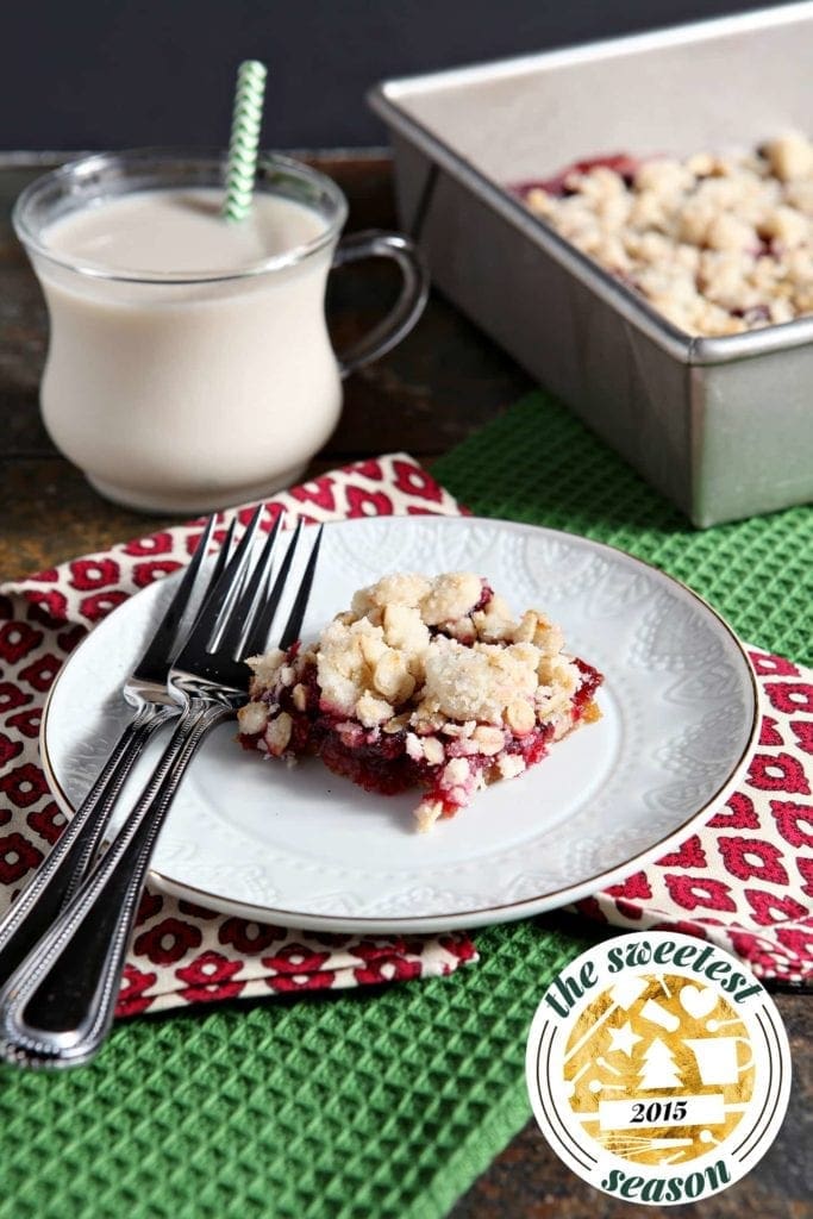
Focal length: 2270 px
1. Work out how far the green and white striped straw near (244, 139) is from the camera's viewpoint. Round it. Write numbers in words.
Sixty-eight centimetres
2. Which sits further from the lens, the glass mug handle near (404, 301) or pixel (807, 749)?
The glass mug handle near (404, 301)
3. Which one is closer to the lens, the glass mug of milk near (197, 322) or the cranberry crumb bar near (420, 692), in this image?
The cranberry crumb bar
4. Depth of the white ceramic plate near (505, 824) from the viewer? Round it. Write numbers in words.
Fifty-three centimetres
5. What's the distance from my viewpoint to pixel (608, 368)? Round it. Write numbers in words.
Seventy centimetres
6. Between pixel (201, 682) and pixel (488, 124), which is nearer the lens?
Pixel (201, 682)
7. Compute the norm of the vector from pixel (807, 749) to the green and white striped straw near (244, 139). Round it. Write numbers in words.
Twenty-six centimetres
